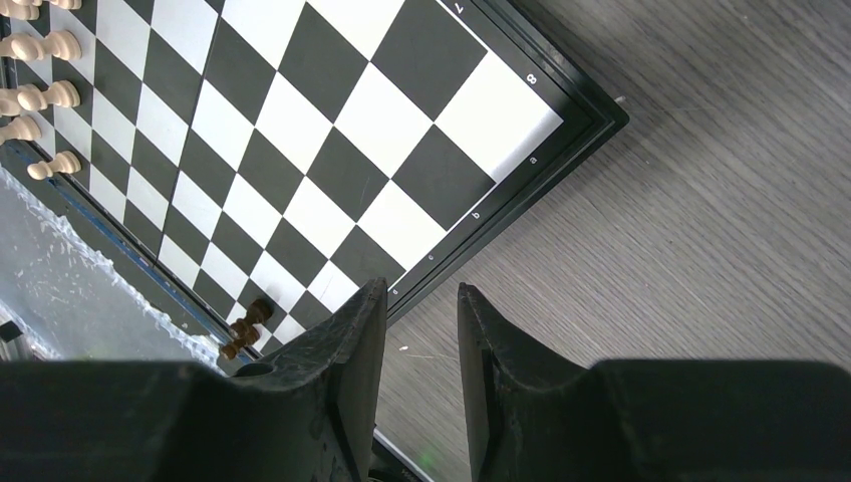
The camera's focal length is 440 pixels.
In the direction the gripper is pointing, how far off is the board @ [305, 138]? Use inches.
3.5
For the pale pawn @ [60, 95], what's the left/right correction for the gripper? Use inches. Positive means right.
-9.0
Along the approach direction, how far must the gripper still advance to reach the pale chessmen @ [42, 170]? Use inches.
5.8
